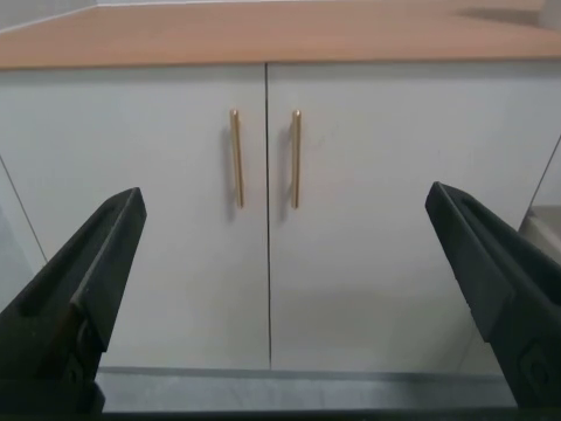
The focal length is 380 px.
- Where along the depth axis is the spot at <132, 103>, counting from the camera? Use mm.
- 479 millimeters
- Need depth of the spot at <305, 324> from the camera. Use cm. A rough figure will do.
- 73 centimeters
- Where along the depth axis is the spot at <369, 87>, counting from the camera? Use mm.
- 471 millimeters
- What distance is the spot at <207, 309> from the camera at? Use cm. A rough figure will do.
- 71 centimeters
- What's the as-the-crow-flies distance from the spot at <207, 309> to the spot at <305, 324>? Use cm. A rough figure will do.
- 19 centimeters
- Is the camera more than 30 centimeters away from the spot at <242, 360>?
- yes
